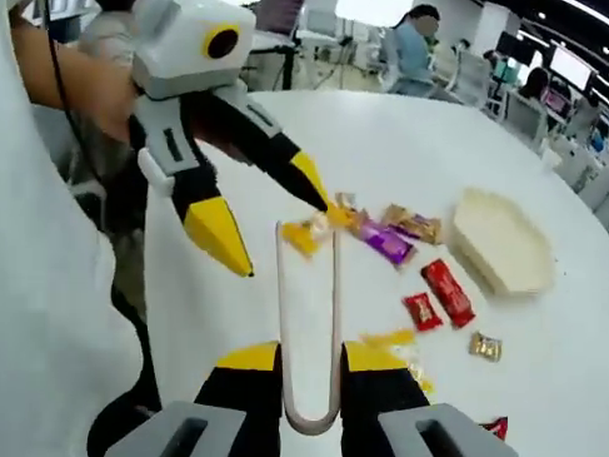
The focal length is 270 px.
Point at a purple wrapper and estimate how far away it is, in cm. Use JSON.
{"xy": [375, 234], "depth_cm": 29.6}
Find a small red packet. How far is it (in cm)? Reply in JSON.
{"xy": [425, 317], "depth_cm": 22.9}
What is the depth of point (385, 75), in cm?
190.2
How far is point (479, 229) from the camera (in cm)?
34.8
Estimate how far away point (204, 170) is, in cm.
14.2
